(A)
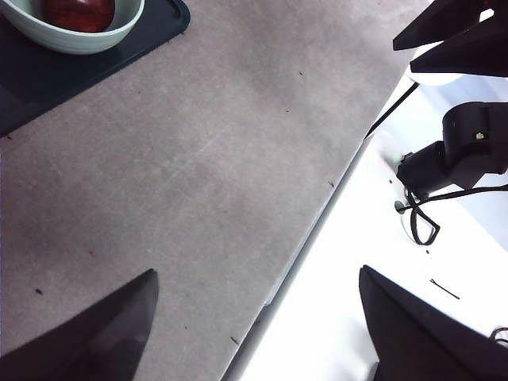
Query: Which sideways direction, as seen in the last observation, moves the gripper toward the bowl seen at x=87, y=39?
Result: left
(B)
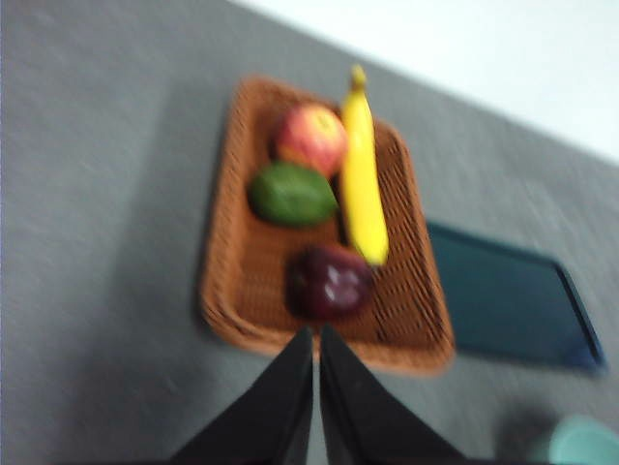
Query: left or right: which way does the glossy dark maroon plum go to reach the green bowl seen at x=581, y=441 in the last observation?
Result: right
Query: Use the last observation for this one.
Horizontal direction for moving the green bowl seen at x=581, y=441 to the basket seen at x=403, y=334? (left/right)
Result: left
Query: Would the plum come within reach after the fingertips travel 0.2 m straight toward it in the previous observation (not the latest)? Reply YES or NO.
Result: NO.
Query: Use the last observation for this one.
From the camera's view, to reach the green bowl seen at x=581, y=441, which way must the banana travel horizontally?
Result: right
